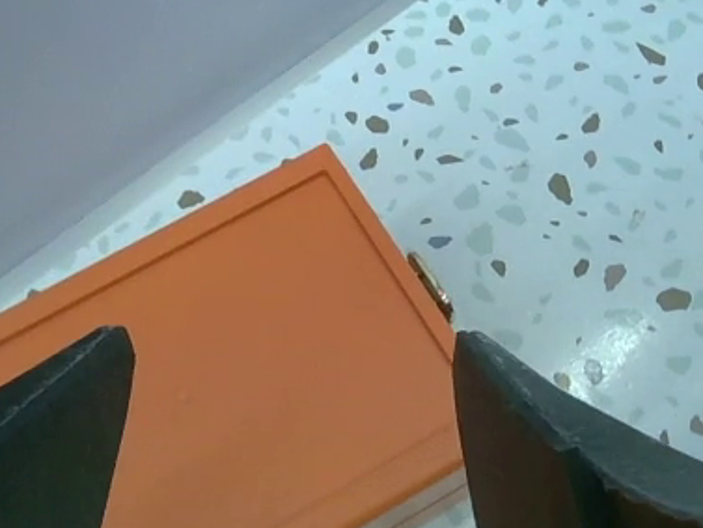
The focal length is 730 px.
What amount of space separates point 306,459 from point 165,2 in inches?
12.14

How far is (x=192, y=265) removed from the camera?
337 mm

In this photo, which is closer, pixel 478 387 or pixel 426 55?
pixel 478 387

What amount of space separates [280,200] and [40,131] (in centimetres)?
21.4

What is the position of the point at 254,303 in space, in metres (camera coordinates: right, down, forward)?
(-0.044, 0.017, 0.328)

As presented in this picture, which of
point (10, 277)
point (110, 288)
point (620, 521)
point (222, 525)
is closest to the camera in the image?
point (620, 521)

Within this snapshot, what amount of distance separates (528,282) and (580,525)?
0.40 m

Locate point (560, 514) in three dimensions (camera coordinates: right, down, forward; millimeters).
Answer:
(25, 30, 89)

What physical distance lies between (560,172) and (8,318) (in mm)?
360

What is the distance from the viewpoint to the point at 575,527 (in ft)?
0.27

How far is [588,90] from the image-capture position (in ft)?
1.74

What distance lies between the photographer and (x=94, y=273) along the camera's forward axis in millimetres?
337

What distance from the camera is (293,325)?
0.32 metres

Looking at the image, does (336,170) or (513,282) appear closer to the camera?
(336,170)

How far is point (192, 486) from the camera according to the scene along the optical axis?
0.30 meters

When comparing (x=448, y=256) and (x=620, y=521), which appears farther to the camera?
(x=448, y=256)

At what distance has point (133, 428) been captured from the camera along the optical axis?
309 millimetres

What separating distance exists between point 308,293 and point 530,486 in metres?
0.23

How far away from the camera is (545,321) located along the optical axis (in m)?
0.46

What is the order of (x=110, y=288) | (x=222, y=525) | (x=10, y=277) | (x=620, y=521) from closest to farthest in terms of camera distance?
(x=620, y=521) < (x=222, y=525) < (x=110, y=288) < (x=10, y=277)

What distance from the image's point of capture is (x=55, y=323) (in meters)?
0.33

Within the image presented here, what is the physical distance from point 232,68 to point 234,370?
30.1cm

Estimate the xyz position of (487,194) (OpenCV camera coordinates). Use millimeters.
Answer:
(94, -48, 503)
